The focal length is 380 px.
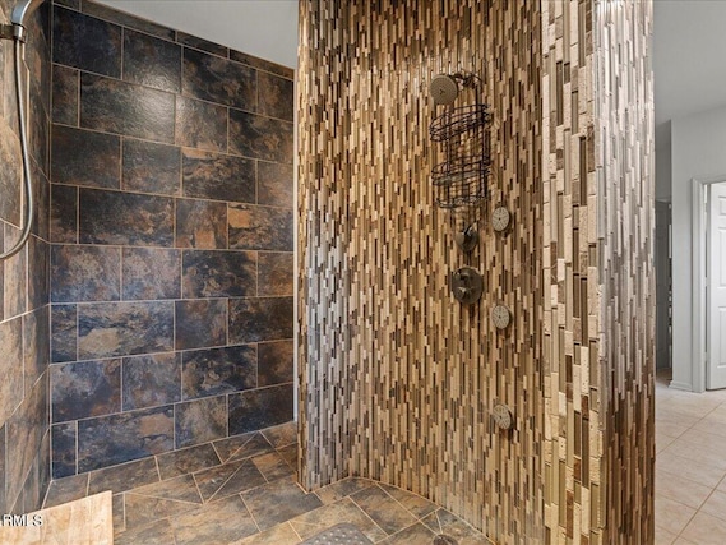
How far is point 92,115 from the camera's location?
7.00 feet

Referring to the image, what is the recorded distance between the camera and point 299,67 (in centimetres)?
203

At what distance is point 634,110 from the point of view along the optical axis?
112cm

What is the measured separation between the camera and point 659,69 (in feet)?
10.2

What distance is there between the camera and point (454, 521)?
1.75 meters

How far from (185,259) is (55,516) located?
5.33 feet

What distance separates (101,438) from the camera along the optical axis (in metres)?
2.17

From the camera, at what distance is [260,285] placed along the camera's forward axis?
2707mm

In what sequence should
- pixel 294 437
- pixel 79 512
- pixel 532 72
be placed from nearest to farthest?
pixel 79 512 → pixel 532 72 → pixel 294 437

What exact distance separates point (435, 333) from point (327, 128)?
1.22 m

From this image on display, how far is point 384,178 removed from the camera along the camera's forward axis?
1.99 m

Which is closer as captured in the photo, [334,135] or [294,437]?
[334,135]

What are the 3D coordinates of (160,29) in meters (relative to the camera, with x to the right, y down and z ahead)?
(-1.26, -1.50, 2.32)

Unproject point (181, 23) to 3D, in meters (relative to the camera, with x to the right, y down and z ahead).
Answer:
(-1.12, -1.53, 2.30)

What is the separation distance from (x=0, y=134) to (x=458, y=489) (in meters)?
2.28

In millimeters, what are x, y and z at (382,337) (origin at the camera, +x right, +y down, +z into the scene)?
(99, 350, 2050)

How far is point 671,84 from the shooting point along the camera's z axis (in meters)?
3.32

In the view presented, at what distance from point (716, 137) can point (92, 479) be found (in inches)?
224

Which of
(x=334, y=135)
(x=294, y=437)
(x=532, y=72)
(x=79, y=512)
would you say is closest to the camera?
(x=79, y=512)

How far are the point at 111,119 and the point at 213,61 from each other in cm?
77

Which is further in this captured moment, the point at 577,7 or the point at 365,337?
the point at 365,337

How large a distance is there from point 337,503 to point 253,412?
1053mm

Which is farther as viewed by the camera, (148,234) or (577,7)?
(148,234)
